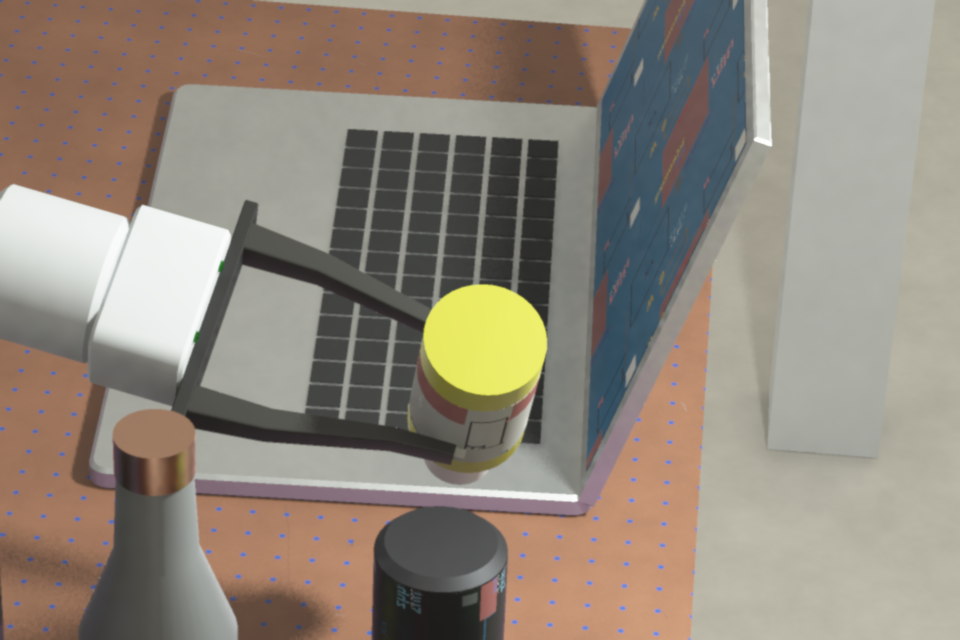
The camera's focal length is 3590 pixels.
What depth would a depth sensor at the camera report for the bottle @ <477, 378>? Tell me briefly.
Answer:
Approximately 1.41m.
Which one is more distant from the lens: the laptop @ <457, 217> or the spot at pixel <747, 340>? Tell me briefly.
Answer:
The more distant is the spot at pixel <747, 340>.
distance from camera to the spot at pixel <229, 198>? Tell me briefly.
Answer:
The camera is 1.83m from the spot at pixel <229, 198>.
